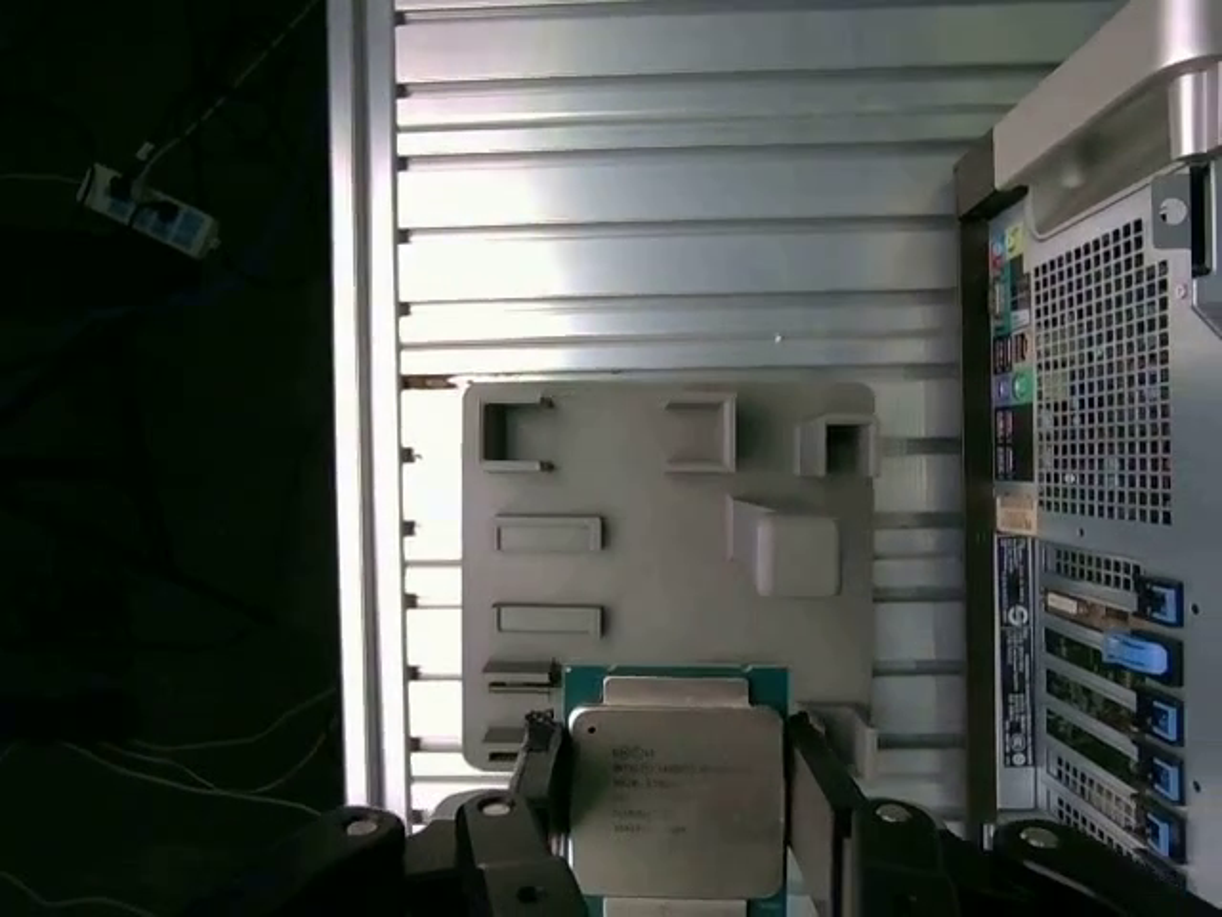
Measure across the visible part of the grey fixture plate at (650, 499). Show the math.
True size ≈ 21.6 cm
Edge pixels: (460, 575), (871, 570)
Size in the image = √((871 - 460)² + (575 - 570)²) = 411 px
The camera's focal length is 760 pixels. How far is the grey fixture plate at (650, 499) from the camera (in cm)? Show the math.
Depth = focal length × true size / size in the image = 760 × 21.6 / 411 = 39.9 cm
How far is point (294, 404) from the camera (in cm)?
121.8
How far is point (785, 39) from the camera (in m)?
0.40
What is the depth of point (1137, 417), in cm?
27.2
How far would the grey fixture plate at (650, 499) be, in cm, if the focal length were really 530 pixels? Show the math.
Depth = focal length × true size / size in the image = 530 × 21.6 / 411 = 27.9 cm
